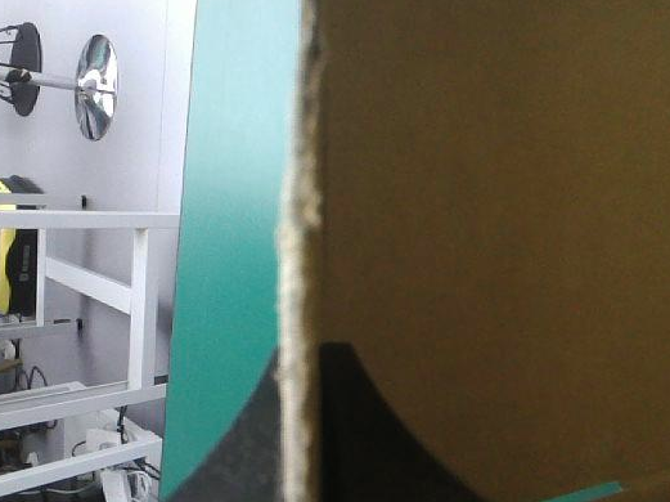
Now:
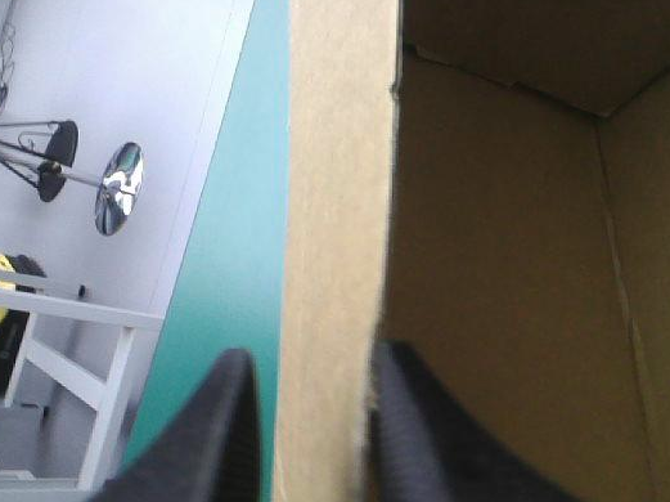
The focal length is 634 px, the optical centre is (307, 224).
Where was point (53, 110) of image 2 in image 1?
[7, 14]
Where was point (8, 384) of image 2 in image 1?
[35, 304]
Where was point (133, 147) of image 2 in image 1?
[100, 40]
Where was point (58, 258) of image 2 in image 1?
[52, 172]
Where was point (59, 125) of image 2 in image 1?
[18, 29]
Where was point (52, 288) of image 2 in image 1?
[54, 204]
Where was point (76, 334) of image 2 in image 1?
[89, 243]
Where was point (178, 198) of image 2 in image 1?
[161, 87]
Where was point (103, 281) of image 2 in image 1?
[103, 187]
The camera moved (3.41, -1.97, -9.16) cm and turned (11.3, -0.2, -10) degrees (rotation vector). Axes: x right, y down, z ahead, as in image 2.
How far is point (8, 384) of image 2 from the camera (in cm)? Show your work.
Match in image 1: (35, 304)
Lens distortion: small
Corrected for the turn = (35, 304) rotated by (-11.3, 0.2, 10) degrees = (6, 384)
Shift in x = 6 − 8 = -2 px, too small to triangulate
Estimated depth ≈ 303.1 cm
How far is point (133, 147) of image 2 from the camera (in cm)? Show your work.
Match in image 1: (100, 40)
Lens distortion: small
Corrected for the turn = (100, 40) rotated by (-11.3, 0.2, 10) degrees = (134, 138)
Shift in y = 138 − 147 = -9 px, too small to triangulate
Estimated depth ≈ 280.0 cm
